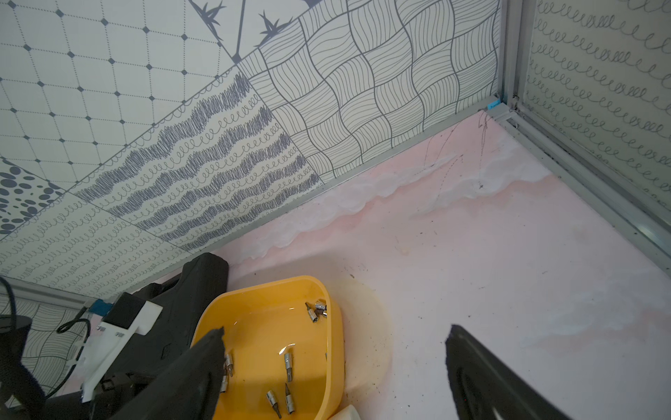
- side-to-side offset of the shallow yellow plastic storage box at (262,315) from fingertips
(Unit: cm) Roughly is fine. Write numbers in words.
- twelve centimetres to the left
- Tell me the along-axis distance from the gripper's tips to the shallow yellow plastic storage box. (Unit: cm) Roughly is fine. Write numbers in words.
- twenty-two centimetres
